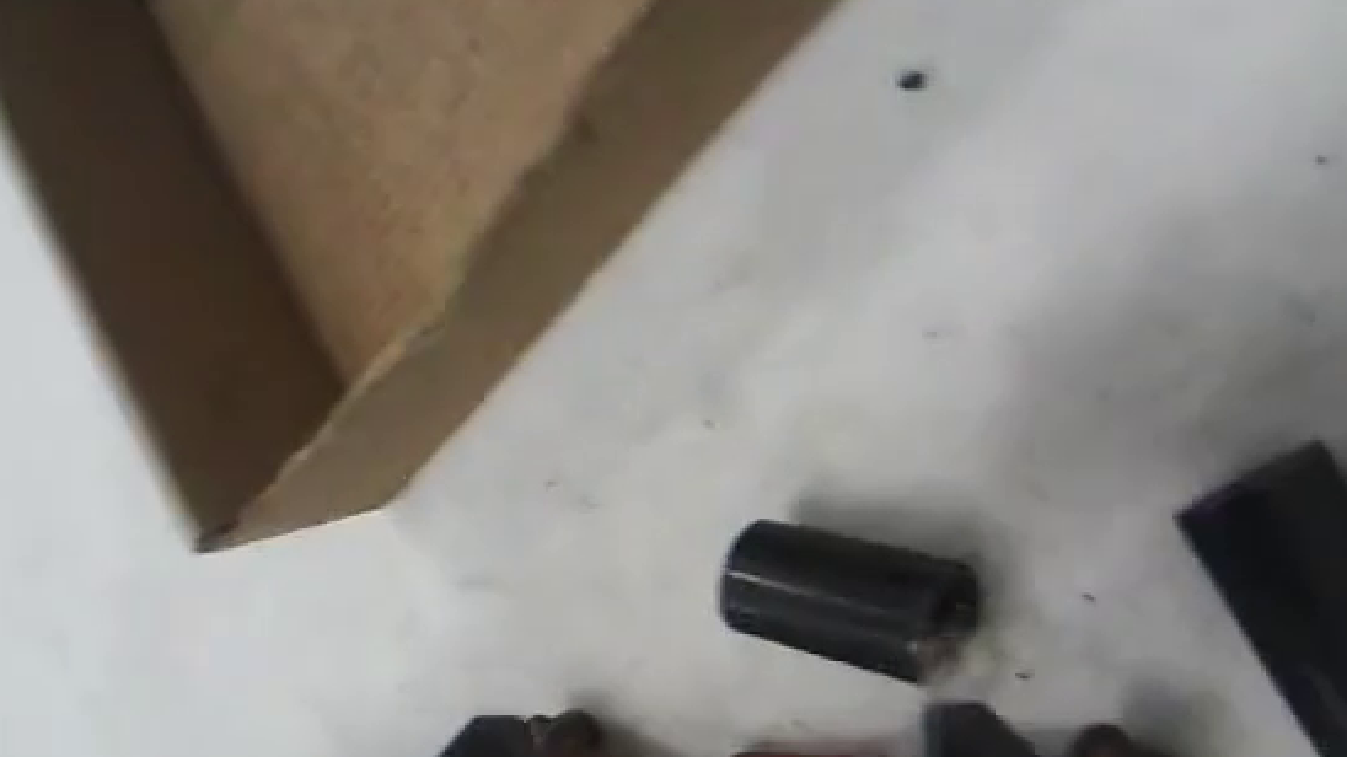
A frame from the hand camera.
I'm about to grab the sleeve. How wide is it?
1.7 centimetres

Next: overall length of the sleeve.
A) 2.1 centimetres
B) 3.6 centimetres
B) 3.6 centimetres

I want to know how far the box at column 379, row 175 is from the sleeve at column 849, row 600.
A) 32.1 centimetres
B) 13.1 centimetres
C) 20.5 centimetres
D) 8.4 centimetres
B) 13.1 centimetres

